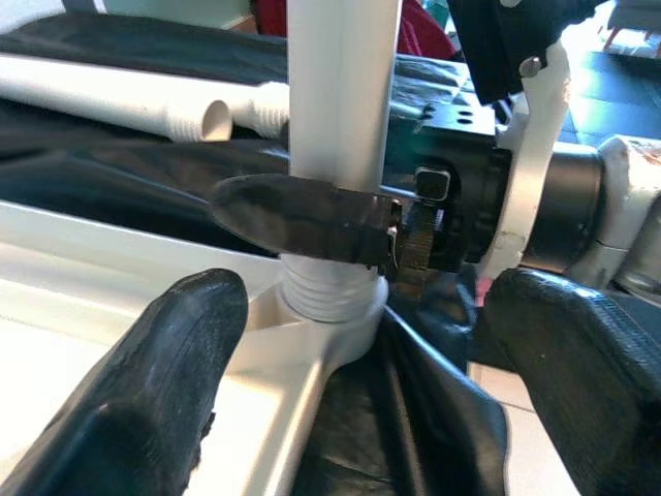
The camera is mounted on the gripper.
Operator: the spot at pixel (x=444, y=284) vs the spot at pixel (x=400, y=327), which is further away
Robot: Probably the spot at pixel (x=444, y=284).
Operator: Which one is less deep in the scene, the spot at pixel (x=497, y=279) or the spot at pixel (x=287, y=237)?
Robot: The spot at pixel (x=497, y=279), it seems.
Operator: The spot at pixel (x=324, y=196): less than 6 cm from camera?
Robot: No
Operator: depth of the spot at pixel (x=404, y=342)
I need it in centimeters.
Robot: The camera is 20.6 cm from the spot at pixel (x=404, y=342).
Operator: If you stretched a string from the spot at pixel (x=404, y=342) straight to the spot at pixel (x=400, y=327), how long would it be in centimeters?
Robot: That's roughly 0.8 cm.
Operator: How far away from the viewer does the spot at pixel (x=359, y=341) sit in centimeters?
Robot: Around 20.3 cm.
